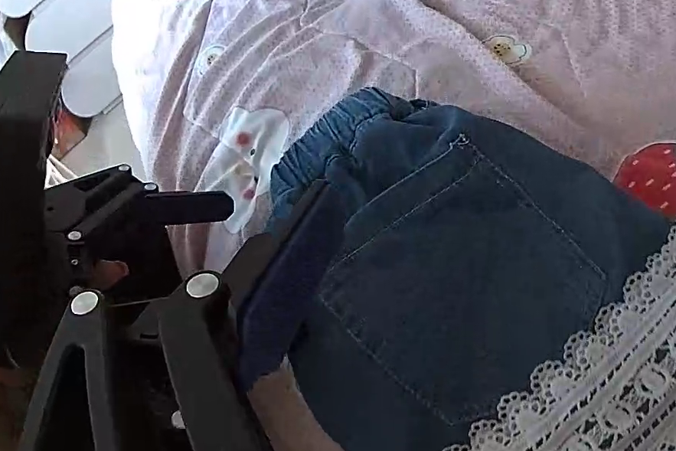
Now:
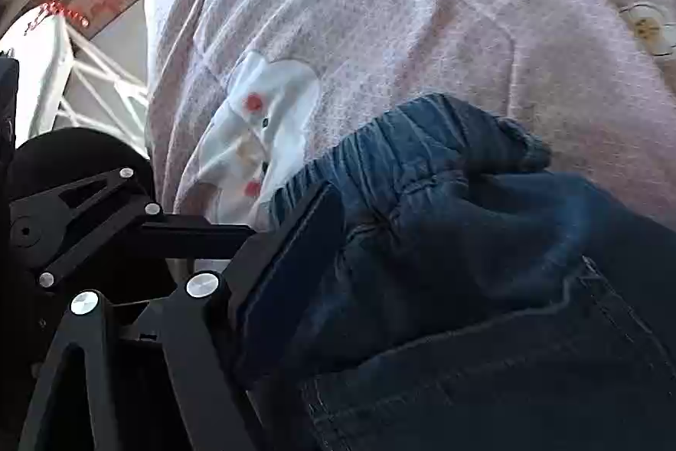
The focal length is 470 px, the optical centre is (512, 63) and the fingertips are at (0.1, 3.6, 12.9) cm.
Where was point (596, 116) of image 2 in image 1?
[473, 103]
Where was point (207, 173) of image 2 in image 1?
[214, 188]
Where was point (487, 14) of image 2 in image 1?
[395, 58]
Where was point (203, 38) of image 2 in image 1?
[192, 110]
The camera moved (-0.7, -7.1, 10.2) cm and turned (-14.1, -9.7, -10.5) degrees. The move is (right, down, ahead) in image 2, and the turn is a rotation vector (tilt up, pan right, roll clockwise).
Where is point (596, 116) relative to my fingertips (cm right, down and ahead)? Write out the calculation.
Match in image 1: (473, 103)
Lens distortion: small
Corrected for the turn = (473, 103) rotated by (14.1, 9.7, 10.5) degrees = (557, -14)
Disparity in y = -14 - 116 = -130 px
Pixels from centre = -14 - 63 = -77 px
Depth = (focal length * move down - pixels from centre * move ahead) / disparity = (470 * (-7.1) - (-77) * 10.2) / (-130) = (-3337 - (-785.4)) / (-130) = -2551.6 / (-130) = 19.6 cm
Right of the camera = (x - centre x) * depth / focal length = (596 - 512) * 19.6 / 470 = 3.5 cm
Down from the camera = (y - centre y) * depth / focal length = (116 - 63) * 19.6 / 470 = 2.2 cm
From the fingertips = (right, down, depth) - fingertips = (3.5, 2.2, 19.6) - (0.1, 3.6, 12.9) = (3.4, -1.4, 6.7) cm
If I closed now, would that point be between the fingertips? no
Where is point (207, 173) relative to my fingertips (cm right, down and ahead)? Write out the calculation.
Match in image 1: (214, 188)
Lens distortion: significant, but it mostly cancels in the depth
Corrected for the turn = (214, 188) rotated by (14.1, 9.7, 10.5) degrees = (314, 21)
Disparity in y = 21 - 173 = -152 px
Pixels from centre = 21 - 63 = -42 px
Depth = (focal length * move down - pixels from centre * move ahead) / disparity = (470 * (-7.1) - (-42) * 10.2) / (-152) = (-3337 - (-428.4)) / (-152) = -2908.6 / (-152) = 19.1 cm
Right of the camera ≈ -15.0 cm
Down from the camera ≈ 5.4 cm
From the fingertips = (right, down, depth) - fingertips = (-15.0, 5.4, 19.1) - (0.1, 3.6, 12.9) = (-15.1, 1.8, 6.2) cm
If I closed now, would that point be between the fingertips? no
